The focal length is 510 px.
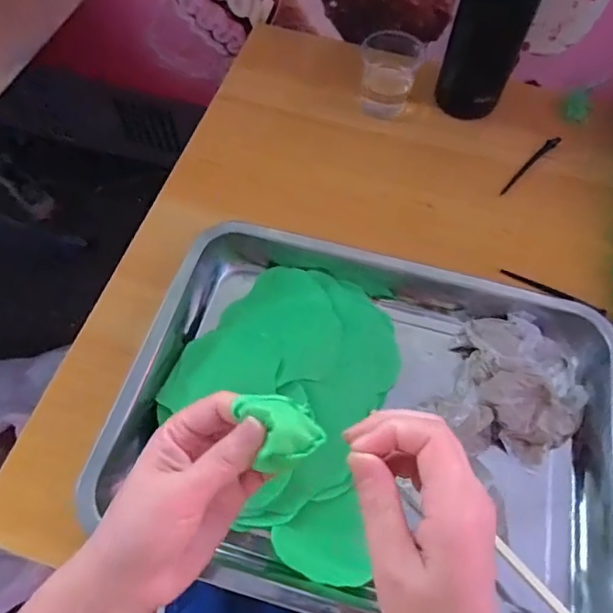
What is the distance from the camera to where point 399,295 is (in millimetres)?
456

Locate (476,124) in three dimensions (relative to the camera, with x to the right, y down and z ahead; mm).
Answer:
(195, -209, 580)

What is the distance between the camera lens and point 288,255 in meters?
0.452

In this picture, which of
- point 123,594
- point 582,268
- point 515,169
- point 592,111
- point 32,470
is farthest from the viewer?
point 592,111

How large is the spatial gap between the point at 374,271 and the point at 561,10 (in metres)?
0.370

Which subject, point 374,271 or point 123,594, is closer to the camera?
point 123,594

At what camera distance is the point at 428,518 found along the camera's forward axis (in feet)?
0.744

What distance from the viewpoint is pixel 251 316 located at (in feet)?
1.330

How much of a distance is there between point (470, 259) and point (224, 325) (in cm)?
23.9

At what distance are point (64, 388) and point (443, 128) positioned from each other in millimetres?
465

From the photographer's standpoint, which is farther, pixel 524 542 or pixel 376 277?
pixel 376 277

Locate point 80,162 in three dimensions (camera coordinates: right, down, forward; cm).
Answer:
(-48.1, -30.6, 107.6)

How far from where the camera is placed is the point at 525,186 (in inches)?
20.62

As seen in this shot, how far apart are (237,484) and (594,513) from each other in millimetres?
251

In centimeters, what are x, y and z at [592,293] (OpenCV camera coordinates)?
(25.1, -1.1, 44.5)

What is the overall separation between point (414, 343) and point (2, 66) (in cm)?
49.3

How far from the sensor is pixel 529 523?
1.184 ft

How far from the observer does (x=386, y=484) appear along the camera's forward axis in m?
0.233

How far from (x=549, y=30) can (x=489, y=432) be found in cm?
46.1

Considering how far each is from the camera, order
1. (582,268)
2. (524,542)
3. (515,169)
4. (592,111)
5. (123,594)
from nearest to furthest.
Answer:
(123,594) < (524,542) < (582,268) < (515,169) < (592,111)

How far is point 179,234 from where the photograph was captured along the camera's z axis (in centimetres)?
47.7

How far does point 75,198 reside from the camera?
1.085 meters
